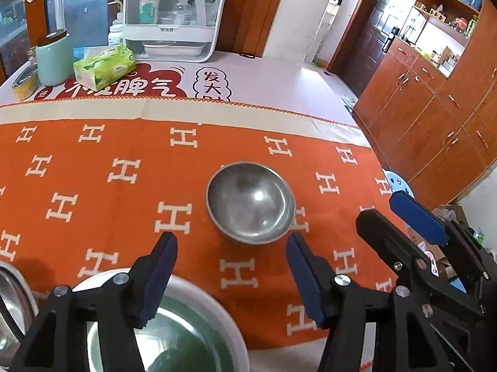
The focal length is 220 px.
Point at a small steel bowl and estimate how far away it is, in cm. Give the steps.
Position in the image: (251, 204)
Edge pixels: (206, 203), (295, 203)
Size in the image = 295 − 206 = 89 px
True size ≈ 10.9 cm
Distance = focal length × true size / size in the image = 220 × 10.9 / 89 = 26.9 cm
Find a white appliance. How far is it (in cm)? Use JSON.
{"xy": [164, 40], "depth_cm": 45.2}
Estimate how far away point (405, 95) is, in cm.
130.1
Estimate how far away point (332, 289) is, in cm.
7.2
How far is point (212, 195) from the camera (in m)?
0.26
